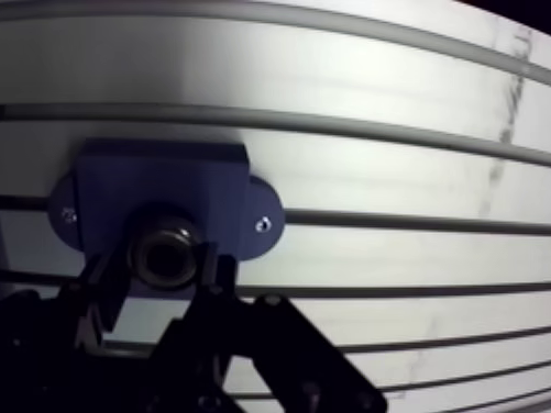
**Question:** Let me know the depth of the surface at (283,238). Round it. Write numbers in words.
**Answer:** twenty-two centimetres

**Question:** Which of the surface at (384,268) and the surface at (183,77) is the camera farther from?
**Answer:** the surface at (384,268)

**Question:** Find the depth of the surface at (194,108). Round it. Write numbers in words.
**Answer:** nineteen centimetres

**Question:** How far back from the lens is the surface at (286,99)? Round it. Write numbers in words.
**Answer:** nineteen centimetres

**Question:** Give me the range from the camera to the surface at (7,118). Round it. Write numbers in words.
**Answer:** eighteen centimetres

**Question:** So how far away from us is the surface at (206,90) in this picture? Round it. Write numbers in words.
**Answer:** eighteen centimetres

